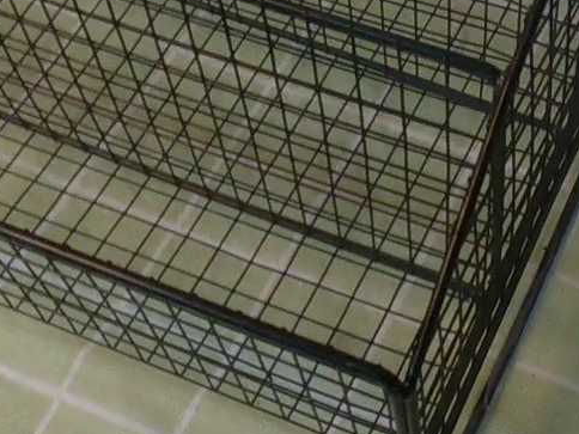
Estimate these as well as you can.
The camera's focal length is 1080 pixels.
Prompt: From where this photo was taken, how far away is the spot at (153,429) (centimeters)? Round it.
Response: 39 cm

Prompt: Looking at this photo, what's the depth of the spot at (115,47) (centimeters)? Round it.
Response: 50 cm

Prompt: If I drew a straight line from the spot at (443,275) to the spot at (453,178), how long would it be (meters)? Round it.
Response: 0.17 m

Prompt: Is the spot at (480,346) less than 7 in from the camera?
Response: nope

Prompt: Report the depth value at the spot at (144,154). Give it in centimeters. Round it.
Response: 47 cm

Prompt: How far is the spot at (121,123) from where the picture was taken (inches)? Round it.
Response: 19 in

